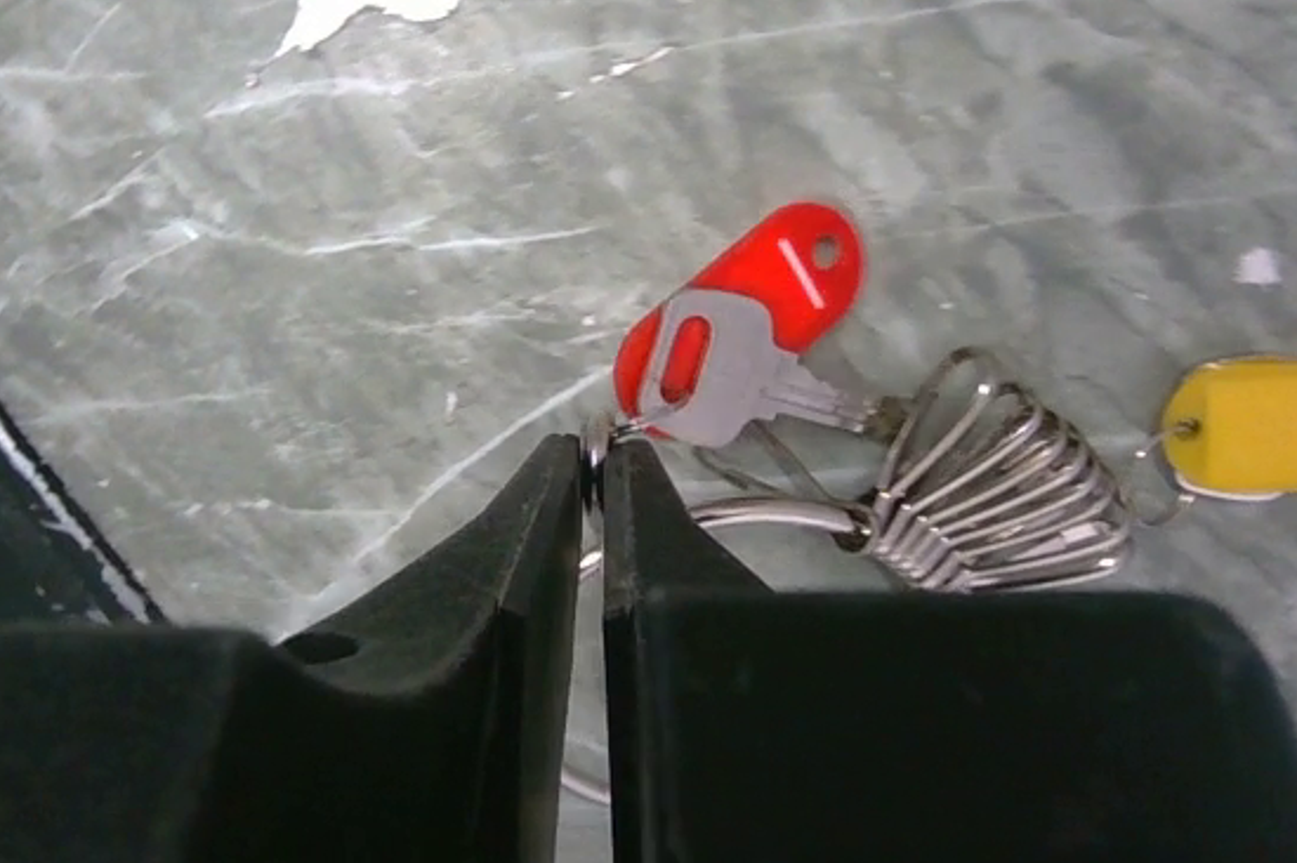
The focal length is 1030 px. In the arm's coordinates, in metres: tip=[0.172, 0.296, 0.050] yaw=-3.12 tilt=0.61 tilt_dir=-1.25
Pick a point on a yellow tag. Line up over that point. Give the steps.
Yellow tag: pixel (1281, 425)
Going straight down, the gripper lands at: (639, 389)
Gap right in the image ≈ 0.103 m
Gap up in the image ≈ 0.000 m
Image right, in the arm's axes = (cos(yaw), sin(yaw)) = (cos(-3.12), sin(-3.12)) = (-1.000, -0.022)
Image up, in the arm's axes = (-sin(yaw), cos(yaw)) = (0.022, -1.000)
Move = gap right × image right + gap up × image up = 0.103 × (-1.000, -0.022) + 0.000 × (0.022, -1.000) = (-0.103, -0.002) m
New position = tip + move = (0.172, 0.296) + (-0.103, -0.002) = (0.069, 0.294) m
Length of the move = √((-0.103)² + (-0.002)²) = 0.103 m
Lined up to begin with (within 0.02 m)? 0.103 ≥ 0.02, so no
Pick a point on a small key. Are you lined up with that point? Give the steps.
Small key: pixel (753, 385)
Going straight down, the gripper lands at: (639, 389)
Gap right in the image ≈ 0.019 m
Gap up in the image ≈ 0.002 m
Image right, in the arm's axes = (cos(yaw), sin(yaw)) = (cos(-3.12), sin(-3.12)) = (-1.000, -0.022)
Image up, in the arm's axes = (-sin(yaw), cos(yaw)) = (0.022, -1.000)
Move = gap right × image right + gap up × image up = 0.019 × (-1.000, -0.022) + 0.002 × (0.022, -1.000) = (-0.019, -0.002) m
New position = tip + move = (0.172, 0.296) + (-0.019, -0.002) = (0.153, 0.294) m
Length of the move = √((-0.019)² + (-0.002)²) = 0.019 m
Lined up (within 0.02 m)? 0.019 < 0.02, so yes
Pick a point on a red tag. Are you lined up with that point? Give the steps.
Red tag: pixel (788, 265)
Going straight down, the gripper lands at: (639, 389)
Gap right in the image ≈ 0.024 m
Gap up in the image ≈ 0.022 m
Image right, in the arm's axes = (cos(yaw), sin(yaw)) = (cos(-3.12), sin(-3.12)) = (-1.000, -0.022)
Image up, in the arm's axes = (-sin(yaw), cos(yaw)) = (0.022, -1.000)
Move = gap right × image right + gap up × image up = 0.024 × (-1.000, -0.022) + 0.022 × (0.022, -1.000) = (-0.024, -0.023) m
New position = tip + move = (0.172, 0.296) + (-0.024, -0.023) = (0.148, 0.273) m
Length of the move = √((-0.024)² + (-0.023)²) = 0.033 m
Lined up (within 0.02 m)? 0.033 ≥ 0.02, so no
